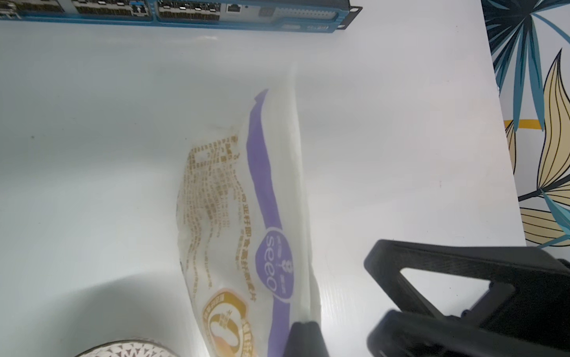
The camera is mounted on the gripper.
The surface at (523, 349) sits 2.6 inches from the camera.
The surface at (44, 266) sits 9.4 inches from the camera.
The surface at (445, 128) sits 15.9 inches from the camera.
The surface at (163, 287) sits 10.4 inches from the camera.
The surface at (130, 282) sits 10.1 inches from the camera.
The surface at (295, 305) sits 3.7 inches from the camera.
